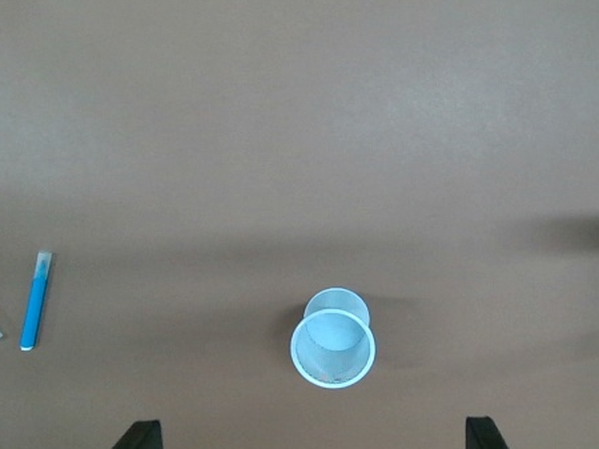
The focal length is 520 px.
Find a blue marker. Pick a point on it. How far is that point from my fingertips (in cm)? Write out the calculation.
Where the fingertips would meet: pixel (315, 428), depth ~ 16.4 cm
Blue marker: pixel (37, 300), depth ~ 64.6 cm
Forward = object depth - fingertip depth = 64.6 - 16.4 = 48.2 cm
Right of the fingertips ~ -38.3 cm
Down from the fingertips ~ 1.6 cm
Straight-line distance = sqrt(forward**2 + right**2 + down**2) = sqrt(48.2**2 + (-38.3)**2 + 1.6**2) = 61.6 cm
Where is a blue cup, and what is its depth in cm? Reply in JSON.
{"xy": [336, 349], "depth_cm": 62.8}
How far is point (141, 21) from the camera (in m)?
0.60
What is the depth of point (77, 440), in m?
0.69
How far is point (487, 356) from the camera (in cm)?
64.8
